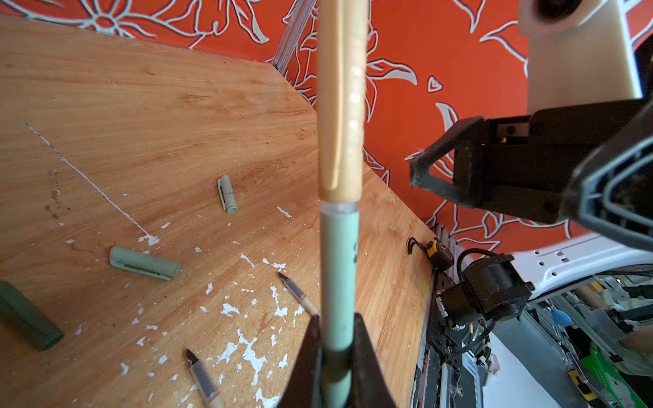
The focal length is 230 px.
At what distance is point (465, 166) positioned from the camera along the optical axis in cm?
17.6

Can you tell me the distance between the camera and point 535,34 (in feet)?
0.453

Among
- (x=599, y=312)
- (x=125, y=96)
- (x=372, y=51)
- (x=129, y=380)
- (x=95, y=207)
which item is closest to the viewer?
(x=129, y=380)

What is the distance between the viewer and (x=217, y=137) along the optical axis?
392 mm

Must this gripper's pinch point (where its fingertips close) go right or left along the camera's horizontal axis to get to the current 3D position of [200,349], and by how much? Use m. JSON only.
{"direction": "left", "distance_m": 0.121}

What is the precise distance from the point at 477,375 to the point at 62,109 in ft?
2.319

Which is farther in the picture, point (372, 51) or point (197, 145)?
point (372, 51)

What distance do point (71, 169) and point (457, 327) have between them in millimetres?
598

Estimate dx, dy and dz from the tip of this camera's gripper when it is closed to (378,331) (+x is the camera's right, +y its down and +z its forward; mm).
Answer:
(69, 136, 244)

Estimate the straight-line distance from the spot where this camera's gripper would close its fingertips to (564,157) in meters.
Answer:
0.168

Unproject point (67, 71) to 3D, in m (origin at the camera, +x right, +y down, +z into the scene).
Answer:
(-0.352, -0.154, 0.304)

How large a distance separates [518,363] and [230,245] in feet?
2.102

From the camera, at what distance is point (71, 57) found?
32.1cm

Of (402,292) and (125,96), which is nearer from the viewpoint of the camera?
(125,96)

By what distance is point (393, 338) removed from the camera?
346mm

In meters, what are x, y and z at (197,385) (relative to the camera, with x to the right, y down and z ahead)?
(-0.114, 0.150, 0.193)

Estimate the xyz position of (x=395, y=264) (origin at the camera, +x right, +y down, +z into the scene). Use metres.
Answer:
(0.128, 0.129, 0.463)

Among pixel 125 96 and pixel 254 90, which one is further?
pixel 254 90

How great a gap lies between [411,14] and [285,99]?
0.385m

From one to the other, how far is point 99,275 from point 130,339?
0.061 meters

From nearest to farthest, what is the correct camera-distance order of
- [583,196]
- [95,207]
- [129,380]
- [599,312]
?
[583,196] < [129,380] < [95,207] < [599,312]

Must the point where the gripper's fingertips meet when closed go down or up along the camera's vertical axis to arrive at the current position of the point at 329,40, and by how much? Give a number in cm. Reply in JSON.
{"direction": "up", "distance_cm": 8.5}

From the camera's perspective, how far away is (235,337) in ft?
0.762

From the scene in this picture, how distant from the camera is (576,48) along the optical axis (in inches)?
4.90

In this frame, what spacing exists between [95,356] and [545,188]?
1.120 feet

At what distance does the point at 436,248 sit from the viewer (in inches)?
21.11

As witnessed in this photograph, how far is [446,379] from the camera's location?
1.166 ft
